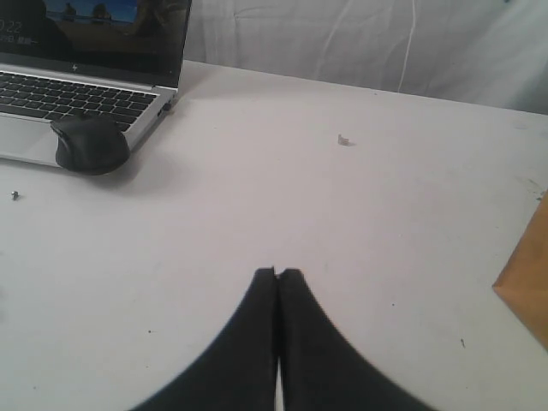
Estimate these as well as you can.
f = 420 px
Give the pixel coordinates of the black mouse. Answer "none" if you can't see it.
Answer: (90, 144)
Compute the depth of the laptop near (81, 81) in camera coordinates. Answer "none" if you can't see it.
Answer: 56.3 centimeters
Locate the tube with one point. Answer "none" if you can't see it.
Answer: none
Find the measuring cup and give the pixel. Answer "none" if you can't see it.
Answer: none
